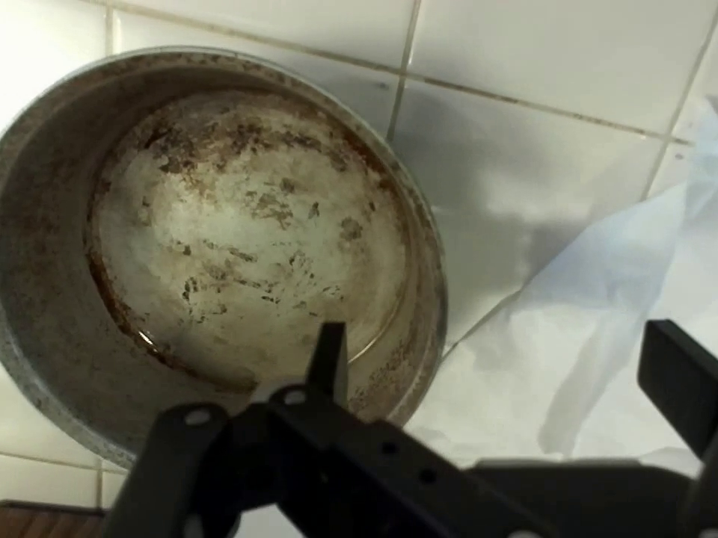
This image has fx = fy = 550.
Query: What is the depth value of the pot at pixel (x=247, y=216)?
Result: 234 mm or so.
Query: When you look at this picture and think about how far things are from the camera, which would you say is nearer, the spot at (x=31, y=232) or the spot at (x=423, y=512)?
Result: The spot at (x=423, y=512), it seems.
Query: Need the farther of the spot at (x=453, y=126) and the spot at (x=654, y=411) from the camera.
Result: The spot at (x=654, y=411) lies farther out.
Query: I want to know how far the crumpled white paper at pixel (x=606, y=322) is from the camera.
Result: Roughly 236 mm.
